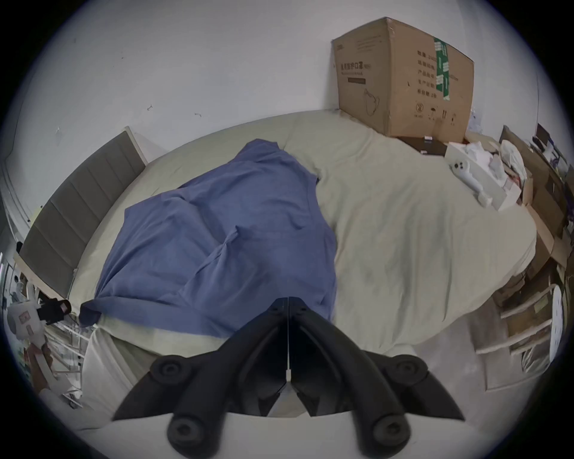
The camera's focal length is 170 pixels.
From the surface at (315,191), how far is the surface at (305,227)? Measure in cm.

Somewhere around 9.8 cm.

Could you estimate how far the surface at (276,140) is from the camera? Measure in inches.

I'd say 22.6 in.

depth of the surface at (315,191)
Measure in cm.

33.6 cm from the camera.

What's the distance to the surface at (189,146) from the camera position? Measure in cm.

85.1 cm or so.

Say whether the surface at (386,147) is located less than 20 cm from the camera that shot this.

No

